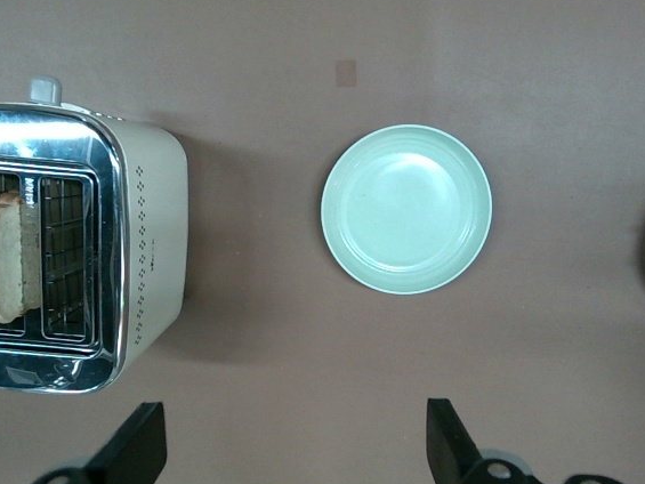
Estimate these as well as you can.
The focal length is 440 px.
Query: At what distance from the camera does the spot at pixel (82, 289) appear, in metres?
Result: 0.405 metres.
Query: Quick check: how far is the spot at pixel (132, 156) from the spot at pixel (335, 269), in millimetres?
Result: 271 millimetres.
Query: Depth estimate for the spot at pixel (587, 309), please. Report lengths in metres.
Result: 0.556 metres.
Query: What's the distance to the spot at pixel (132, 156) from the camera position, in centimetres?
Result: 38.0 centimetres.
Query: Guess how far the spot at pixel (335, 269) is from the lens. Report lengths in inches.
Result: 21.8 inches.
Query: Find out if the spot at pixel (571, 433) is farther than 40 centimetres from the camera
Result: Yep.
